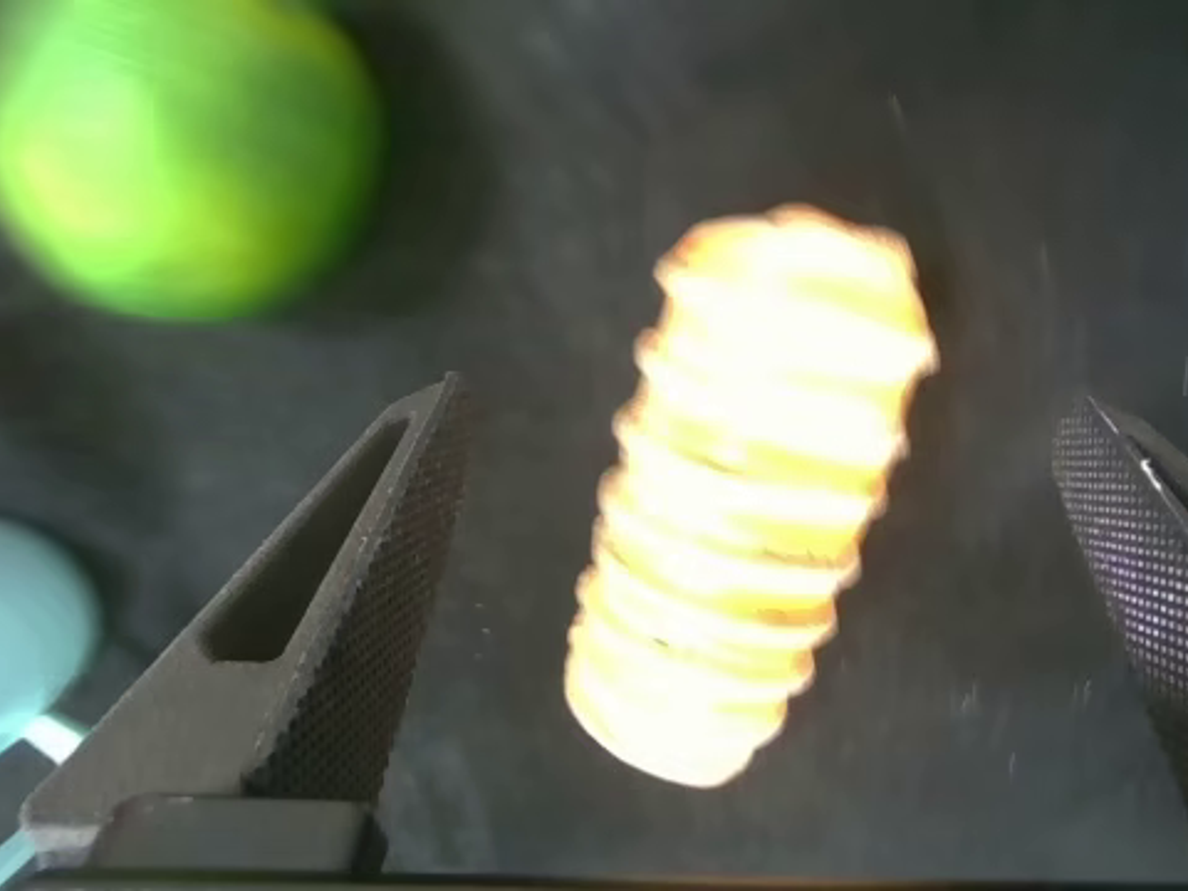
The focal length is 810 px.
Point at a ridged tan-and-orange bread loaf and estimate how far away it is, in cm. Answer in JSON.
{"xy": [788, 355], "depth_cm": 16.2}
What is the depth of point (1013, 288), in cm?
18.1
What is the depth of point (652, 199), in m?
0.19
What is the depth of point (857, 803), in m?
0.24
